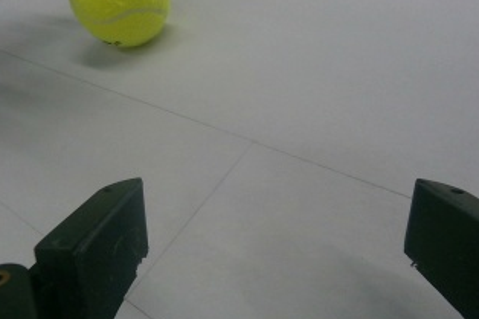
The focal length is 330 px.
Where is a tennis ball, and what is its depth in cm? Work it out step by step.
Location: (122, 20)
Edge pixels: (80, 22), (163, 22)
Apparent span = 163 − 80 = 83 px
Physical span ≈ 5.5 cm
Depth = focal length × physical span ÷ apparent span = 330 × 5.5 ÷ 83 = 21.9 cm
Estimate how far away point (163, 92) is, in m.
0.208
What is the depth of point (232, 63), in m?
0.217
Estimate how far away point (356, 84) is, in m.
0.186
